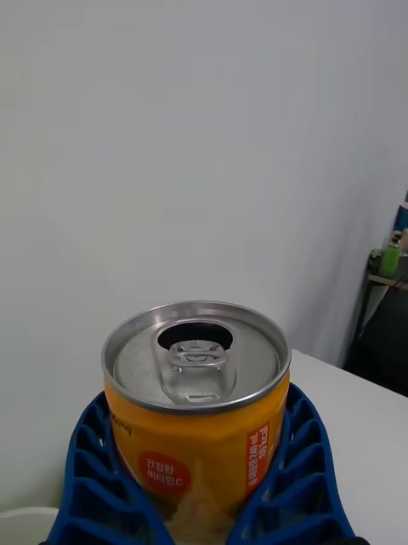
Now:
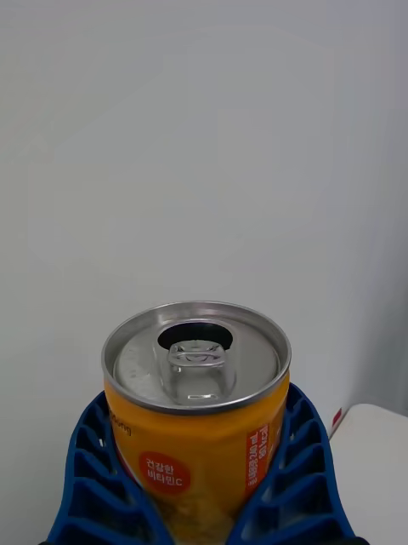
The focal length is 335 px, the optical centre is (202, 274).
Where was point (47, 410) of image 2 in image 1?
[107, 333]
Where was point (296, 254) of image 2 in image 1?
[242, 249]
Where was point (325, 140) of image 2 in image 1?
[268, 174]
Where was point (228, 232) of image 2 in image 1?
[199, 241]
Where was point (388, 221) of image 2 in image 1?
[318, 219]
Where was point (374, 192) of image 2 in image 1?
[307, 200]
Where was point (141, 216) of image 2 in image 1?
[154, 238]
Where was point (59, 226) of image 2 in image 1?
[119, 248]
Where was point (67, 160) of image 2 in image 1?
[124, 216]
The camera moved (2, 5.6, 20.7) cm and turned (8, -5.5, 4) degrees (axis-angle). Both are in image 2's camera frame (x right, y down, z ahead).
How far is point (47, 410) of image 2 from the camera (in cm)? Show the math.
In image 1: (107, 333)
Lens distortion: small
Corrected for the turn = (107, 333) rotated by (-8, 5.5, -4) degrees = (144, 386)
Disparity in x = 144 - 47 = 97 px
Pixels from centre = 144 - 202 = -58 px
Depth = (focal length * move right - pixels from centre * move ahead) / disparity = (335 * 2 - (-58) * 20.7) / 97 = (670 - (-1200.6)) / 97 = 1870.6 / 97 = 19.3 cm
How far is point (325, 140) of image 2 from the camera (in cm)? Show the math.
In image 1: (268, 174)
Lens distortion: small
Corrected for the turn = (268, 174) rotated by (-8, 5.5, -4) degrees = (294, 216)
Disparity in y = 216 - 140 = 76 px
Pixels from centre = 216 - 274 = -58 px
Depth = (focal length * move down - pixels from centre * move ahead) / disparity = (335 * 5.6 - (-58) * 20.7) / 76 = (1876 - (-1200.6)) / 76 = 3076.6 / 76 = 40.5 cm
